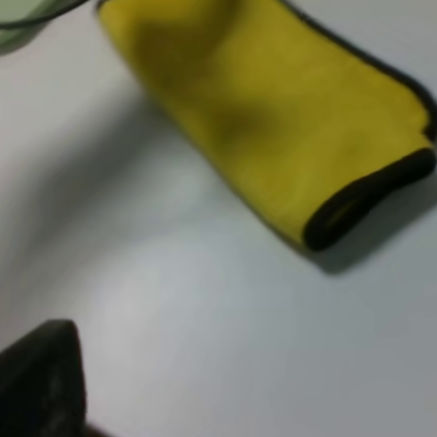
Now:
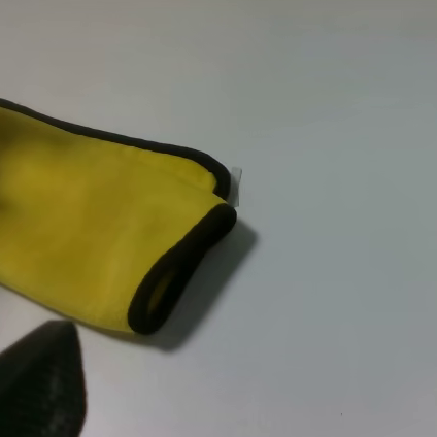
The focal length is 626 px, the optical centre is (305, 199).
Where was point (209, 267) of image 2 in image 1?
[392, 206]
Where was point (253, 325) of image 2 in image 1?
[417, 280]
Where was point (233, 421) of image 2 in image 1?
[370, 365]
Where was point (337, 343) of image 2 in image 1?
out of view
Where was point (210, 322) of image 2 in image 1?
[377, 261]
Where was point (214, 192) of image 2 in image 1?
[422, 132]
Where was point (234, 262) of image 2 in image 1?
[418, 210]
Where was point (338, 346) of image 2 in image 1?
out of view
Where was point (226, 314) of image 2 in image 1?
[394, 260]
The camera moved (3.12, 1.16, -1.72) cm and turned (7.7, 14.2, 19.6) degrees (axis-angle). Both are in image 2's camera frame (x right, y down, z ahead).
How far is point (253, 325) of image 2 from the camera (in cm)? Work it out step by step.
Same point in image 1: (417, 280)
Lens distortion: small
With the camera's turn undone = (417, 280) rotated by (-7.7, -14.2, -19.6) degrees = (299, 347)
Shift in x = 299 - 253 = 46 px
Pixels from centre = 299 - 305 = -6 px
Depth = (focal length · move right - pixels from centre · move ahead) / shift = (626 · 3.12 - (-6) · (-1.72)) / 46 = (1953.12 - 10.32) / 46 = 1942.8 / 46 = 42.2 cm
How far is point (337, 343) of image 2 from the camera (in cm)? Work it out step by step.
Same point in image 1: out of view, so can't triangulate
Depth by eye ≈ 41.2 cm
